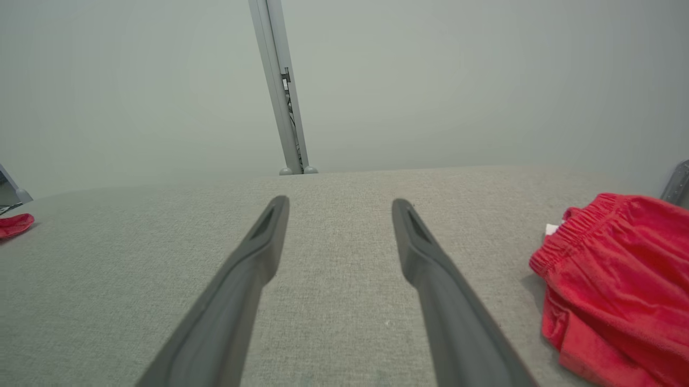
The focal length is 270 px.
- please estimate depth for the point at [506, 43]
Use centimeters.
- 53.1 centimeters.
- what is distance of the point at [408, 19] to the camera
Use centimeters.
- 53.0 centimeters.
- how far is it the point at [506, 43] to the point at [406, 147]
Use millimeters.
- 296 millimeters.
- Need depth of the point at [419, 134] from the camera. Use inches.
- 25.4 inches.
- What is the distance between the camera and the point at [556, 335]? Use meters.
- 0.163 meters.
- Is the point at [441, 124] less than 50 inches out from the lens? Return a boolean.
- True
